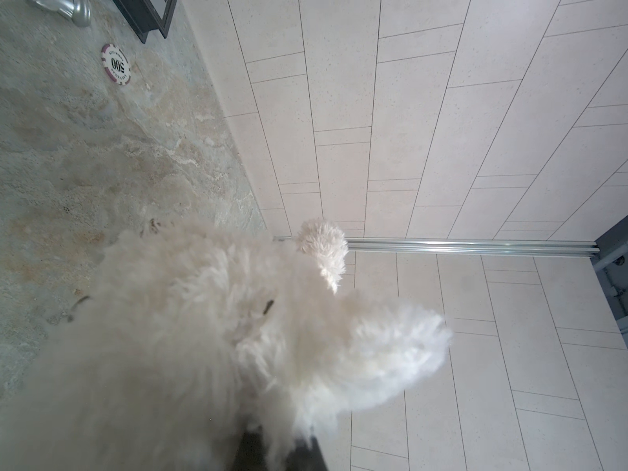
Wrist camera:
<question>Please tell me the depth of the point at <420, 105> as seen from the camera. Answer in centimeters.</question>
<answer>The camera is 59.3 centimeters from the point at <420, 105>.</answer>
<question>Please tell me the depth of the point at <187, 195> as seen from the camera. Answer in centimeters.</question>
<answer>The camera is 45.2 centimeters from the point at <187, 195>.</answer>
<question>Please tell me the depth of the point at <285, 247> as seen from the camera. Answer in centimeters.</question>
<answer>The camera is 11.7 centimeters from the point at <285, 247>.</answer>
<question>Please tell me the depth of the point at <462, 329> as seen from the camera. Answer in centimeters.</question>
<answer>The camera is 77.8 centimeters from the point at <462, 329>.</answer>
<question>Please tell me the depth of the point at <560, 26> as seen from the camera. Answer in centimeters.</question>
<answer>The camera is 48.6 centimeters from the point at <560, 26>.</answer>
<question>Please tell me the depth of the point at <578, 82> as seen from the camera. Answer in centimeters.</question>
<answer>The camera is 54.2 centimeters from the point at <578, 82>.</answer>
